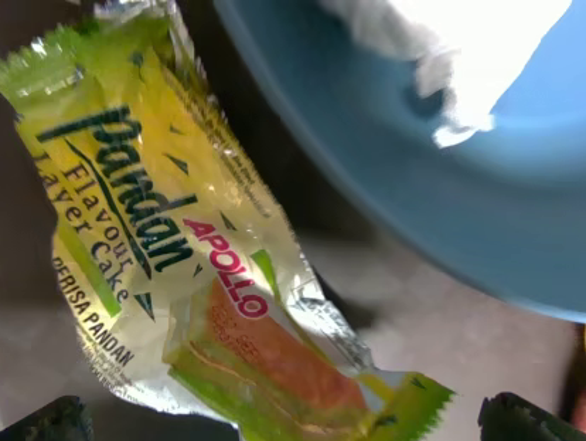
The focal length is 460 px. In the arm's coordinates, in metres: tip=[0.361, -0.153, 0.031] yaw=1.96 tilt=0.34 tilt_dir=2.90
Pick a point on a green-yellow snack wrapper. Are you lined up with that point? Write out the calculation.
Green-yellow snack wrapper: at (218, 341)
Spot straight below the gripper: (276, 413)
Gap right in the picture ≈ -0.011 m
Gap up in the picture ≈ 0.011 m
Picture right, in the arm's axes = (cos(yaw), sin(yaw)) = (cos(1.96), sin(1.96)) = (-0.379, 0.925)
Picture up, in the arm's axes = (-sin(yaw), cos(yaw)) = (-0.925, -0.379)
Move = gap right * picture right + gap up * picture up = -0.011 * (-0.379, 0.925) + 0.011 * (-0.925, -0.379) = (-0.006, -0.014) m
Target = tip + move = (0.361, -0.153) + (-0.006, -0.014) = (0.355, -0.167) m
Distance to move = sqrt((-0.006)^2 + (-0.014)^2) = 0.015 m
Lined up (within 0.02 m)? 0.015 < 0.02, so yes
